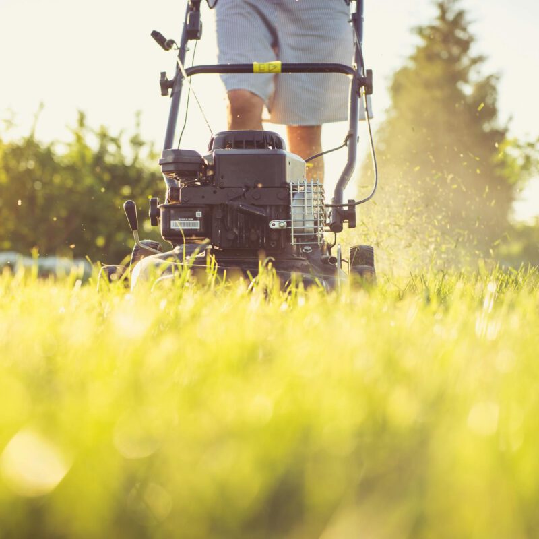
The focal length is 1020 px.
The metal mesh guard is at a depth of 2.06 metres.
The straight-line distance between the mower handle located at <273, 68> and the black plastic housing located at <257, 168> is 0.34 metres.
Measured from the camera, the black plastic housing located at <257, 168> is 2.07 metres away.
Checking the spot at <259, 210> against the spot at <395, 373>, the farther from the camera turns out to be the spot at <259, 210>.
The estimated depth of the black engine housing located at <230, 191> from the camera is 2.07 metres.
Looking through the camera, the mower handle located at <273, 68> is about 2.30 metres away.
